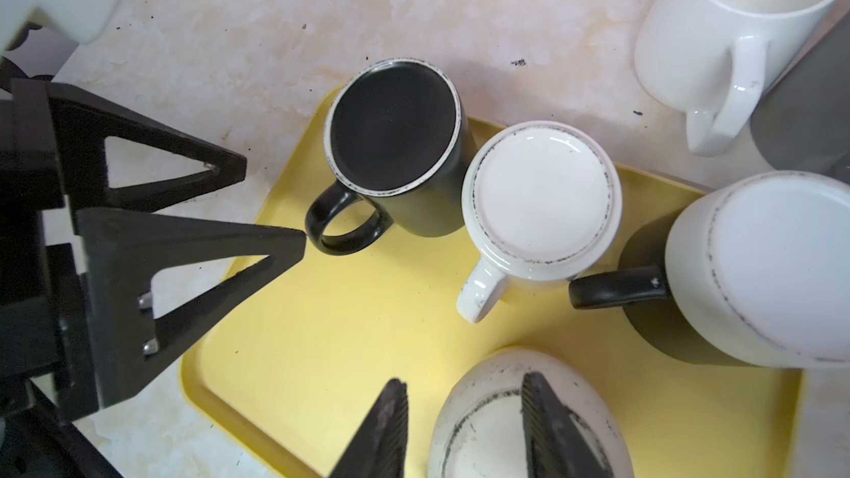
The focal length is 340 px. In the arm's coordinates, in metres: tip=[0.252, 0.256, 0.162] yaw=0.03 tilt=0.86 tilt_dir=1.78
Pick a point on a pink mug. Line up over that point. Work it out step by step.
Pink mug: at (485, 441)
Where the gripper would land: (487, 373)
Offset right in the image ≈ -0.001 m
Offset up in the image ≈ -0.022 m
Image right, in the arm's axes = (cos(yaw), sin(yaw)) = (cos(0.03), sin(0.03)) = (1.000, 0.030)
Image up, in the arm's axes = (-sin(yaw), cos(yaw)) = (-0.030, 1.000)
Move = offset right × image right + offset up × image up = -0.001 × (1.000, 0.030) + (-0.022) × (-0.030, 1.000) = (0.000, -0.022) m
Target = tip + move = (0.252, 0.256) + (0.000, -0.022) = (0.252, 0.234) m
Distance to move = √(0.000² + (-0.022)²) = 0.022 m
Lined up to begin with (within 0.02 m)? 0.022 ≥ 0.02, so no
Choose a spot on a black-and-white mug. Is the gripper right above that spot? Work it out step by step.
Black-and-white mug: at (791, 272)
Where the gripper would land: (487, 373)
Offset right in the image ≈ 0.117 m
Offset up in the image ≈ 0.034 m
Image right, in the arm's axes = (cos(yaw), sin(yaw)) = (cos(0.03), sin(0.03)) = (1.000, 0.030)
Image up, in the arm's axes = (-sin(yaw), cos(yaw)) = (-0.030, 1.000)
Move = offset right × image right + offset up × image up = 0.117 × (1.000, 0.030) + 0.034 × (-0.030, 1.000) = (0.116, 0.038) m
Target = tip + move = (0.252, 0.256) + (0.116, 0.038) = (0.368, 0.294) m
Distance to move = √(0.116² + 0.038²) = 0.122 m
Lined up (within 0.02 m)? 0.122 ≥ 0.02, so no
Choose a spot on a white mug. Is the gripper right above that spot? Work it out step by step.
White mug: at (541, 188)
Where the gripper would land: (487, 373)
Offset right in the image ≈ 0.030 m
Offset up in the image ≈ 0.081 m
Image right, in the arm's axes = (cos(yaw), sin(yaw)) = (cos(0.03), sin(0.03)) = (1.000, 0.030)
Image up, in the arm's axes = (-sin(yaw), cos(yaw)) = (-0.030, 1.000)
Move = offset right × image right + offset up × image up = 0.030 × (1.000, 0.030) + 0.081 × (-0.030, 1.000) = (0.028, 0.082) m
Target = tip + move = (0.252, 0.256) + (0.028, 0.082) = (0.280, 0.338) m
Distance to move = √(0.028² + 0.082²) = 0.087 m
Lined up (within 0.02 m)? 0.087 ≥ 0.02, so no
